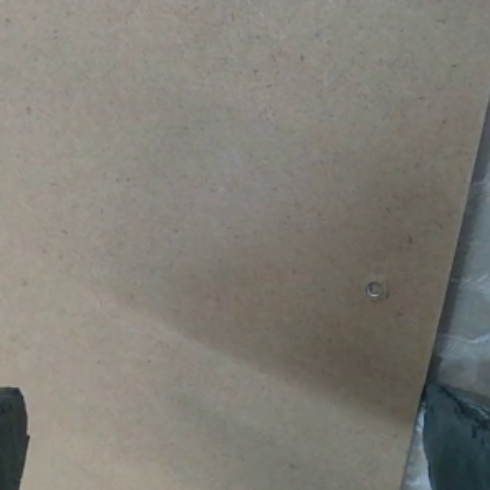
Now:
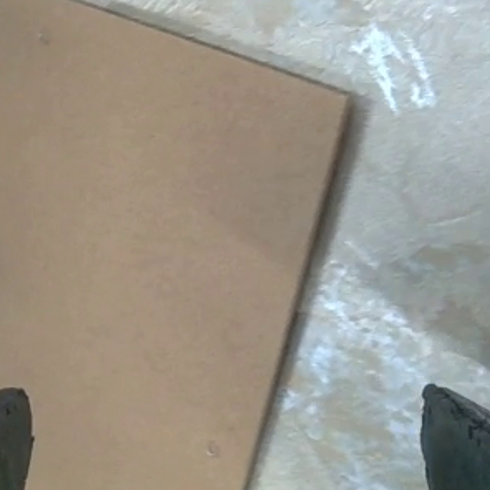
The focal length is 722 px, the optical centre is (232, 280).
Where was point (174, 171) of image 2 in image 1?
out of view
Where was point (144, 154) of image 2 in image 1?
out of view
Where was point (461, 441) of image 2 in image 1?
on the gripper
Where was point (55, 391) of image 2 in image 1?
out of view
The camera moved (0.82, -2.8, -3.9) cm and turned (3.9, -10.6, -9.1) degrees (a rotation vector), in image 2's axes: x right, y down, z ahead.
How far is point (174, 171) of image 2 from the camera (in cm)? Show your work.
Same point in image 1: out of view, so can't triangulate
Depth by eye: about 20.9 cm
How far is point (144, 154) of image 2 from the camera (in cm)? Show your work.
Same point in image 1: out of view, so can't triangulate
Depth by eye: about 21.6 cm
